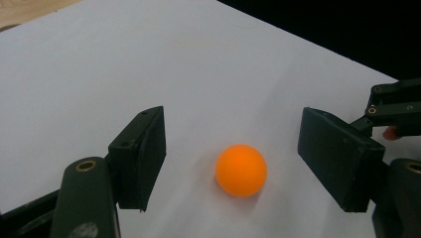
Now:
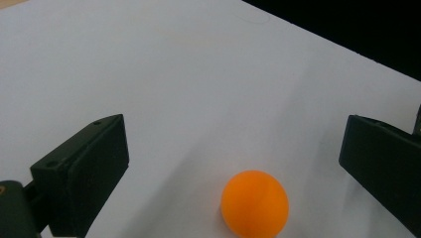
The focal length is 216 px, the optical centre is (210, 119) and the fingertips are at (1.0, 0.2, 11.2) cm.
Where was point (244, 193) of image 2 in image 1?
[233, 161]
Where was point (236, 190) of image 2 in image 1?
[227, 159]
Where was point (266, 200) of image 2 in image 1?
[249, 165]
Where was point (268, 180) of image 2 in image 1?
[252, 152]
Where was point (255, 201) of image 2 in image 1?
[241, 167]
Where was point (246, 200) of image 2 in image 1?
[234, 166]
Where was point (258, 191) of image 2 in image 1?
[244, 160]
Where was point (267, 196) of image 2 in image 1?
[250, 162]
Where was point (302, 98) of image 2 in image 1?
[283, 92]
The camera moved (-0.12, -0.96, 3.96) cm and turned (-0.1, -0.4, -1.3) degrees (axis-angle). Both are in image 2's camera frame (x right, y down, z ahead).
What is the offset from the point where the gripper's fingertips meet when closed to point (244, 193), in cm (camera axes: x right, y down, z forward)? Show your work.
Same point in image 1: (233, 161)
Lens distortion: small
With the camera's turn undone = (233, 161) rotated by (0.1, 0.4, 1.3) degrees = (234, 161)
Parallax in y = 161 - 193 = -32 px
Pixels from centre = 161 - 119 = 42 px
Depth = (focal length · move down - pixels from centre · move ahead) / parallax = (216 · (-0.96) - 42 · 3.96) / (-32) = (-207.36 - 166.32) / (-32) = -373.68 / (-32) = 11.7 cm
Right of the camera = (x - centre x) · depth / focal length = (244 - 210) · 11.7 / 216 = 1.8 cm
Down from the camera = (y - centre y) · depth / focal length = (193 - 119) · 11.7 / 216 = 4.0 cm
From the fingertips = (right, down, depth) - fingertips = (1.8, 4.0, 11.7) - (1.0, 0.2, 11.2) = (0.8, 3.8, 0.5) cm
Between the fingers? no
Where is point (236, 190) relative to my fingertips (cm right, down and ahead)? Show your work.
Same point in image 1: (227, 159)
Lens distortion: small
With the camera's turn undone = (227, 159) rotated by (0.1, 0.4, 1.3) degrees = (228, 159)
Parallax in y = 159 - 190 = -31 px
Pixels from centre = 159 - 119 = 40 px
Depth = (focal length · move down - pixels from centre · move ahead) / parallax = (216 · (-0.96) - 40 · 3.96) / (-31) = (-207.36 - 158.4) / (-31) = -365.76 / (-31) = 11.8 cm
Right of the camera = (x - centre x) · depth / focal length = (236 - 210) · 11.8 / 216 = 1.4 cm
Down from the camera = (y - centre y) · depth / focal length = (190 - 119) · 11.8 / 216 = 3.9 cm
From the fingertips = (right, down, depth) - fingertips = (1.4, 3.9, 11.8) - (1.0, 0.2, 11.2) = (0.4, 3.7, 0.6) cm
Between the fingers? no
